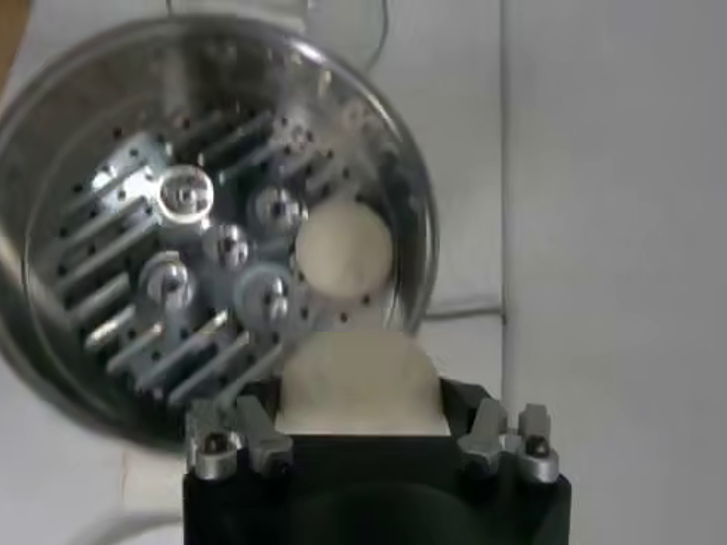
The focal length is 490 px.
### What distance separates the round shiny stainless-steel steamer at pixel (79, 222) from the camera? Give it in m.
0.352

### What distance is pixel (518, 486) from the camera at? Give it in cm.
14.7

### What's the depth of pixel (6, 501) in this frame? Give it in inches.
16.3

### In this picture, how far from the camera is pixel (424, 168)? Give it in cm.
35.2

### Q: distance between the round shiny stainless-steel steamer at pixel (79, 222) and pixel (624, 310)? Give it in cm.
44.9

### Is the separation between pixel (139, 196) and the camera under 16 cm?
no

